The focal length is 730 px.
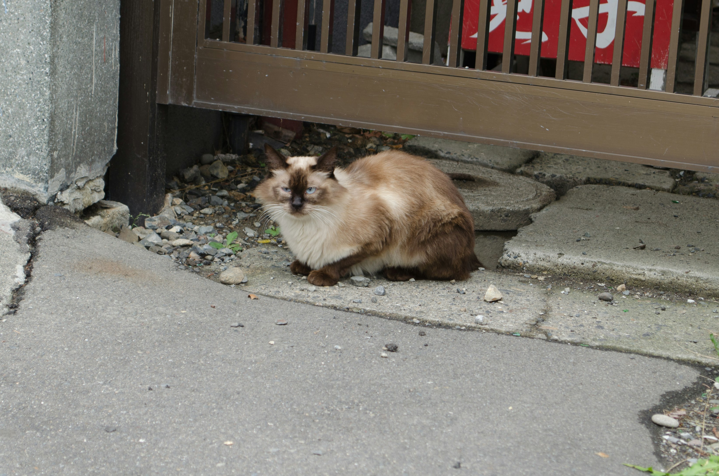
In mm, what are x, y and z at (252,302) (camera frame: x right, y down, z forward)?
(-452, 273, 3117)

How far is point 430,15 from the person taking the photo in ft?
11.9

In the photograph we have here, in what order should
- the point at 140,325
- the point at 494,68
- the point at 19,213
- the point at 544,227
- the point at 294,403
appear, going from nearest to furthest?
the point at 294,403 < the point at 140,325 < the point at 19,213 < the point at 544,227 < the point at 494,68

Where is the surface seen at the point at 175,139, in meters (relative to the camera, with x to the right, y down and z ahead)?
(-1.15, -0.61, 4.57)

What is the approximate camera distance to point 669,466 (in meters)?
2.10

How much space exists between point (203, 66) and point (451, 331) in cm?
200

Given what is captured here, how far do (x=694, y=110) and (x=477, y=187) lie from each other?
1686 mm

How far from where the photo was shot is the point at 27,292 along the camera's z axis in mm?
2871

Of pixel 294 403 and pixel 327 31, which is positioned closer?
pixel 294 403

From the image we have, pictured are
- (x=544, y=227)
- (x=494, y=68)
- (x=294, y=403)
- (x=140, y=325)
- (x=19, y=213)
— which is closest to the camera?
(x=294, y=403)

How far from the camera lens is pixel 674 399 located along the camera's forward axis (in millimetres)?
2461

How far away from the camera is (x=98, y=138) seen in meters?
3.69

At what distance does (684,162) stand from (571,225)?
944 millimetres

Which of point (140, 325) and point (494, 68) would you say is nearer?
point (140, 325)

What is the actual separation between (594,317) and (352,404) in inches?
53.3

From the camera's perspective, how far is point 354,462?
206 cm

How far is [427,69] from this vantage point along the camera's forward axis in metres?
3.64

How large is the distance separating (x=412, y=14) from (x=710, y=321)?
4.27 m

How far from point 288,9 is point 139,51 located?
5.47 ft

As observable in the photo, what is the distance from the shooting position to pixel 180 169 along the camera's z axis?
15.4ft

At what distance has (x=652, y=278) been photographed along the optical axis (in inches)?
142

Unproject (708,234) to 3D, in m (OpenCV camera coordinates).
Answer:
(1.99, -0.02, 4.15)

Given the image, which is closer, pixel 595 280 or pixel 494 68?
pixel 595 280
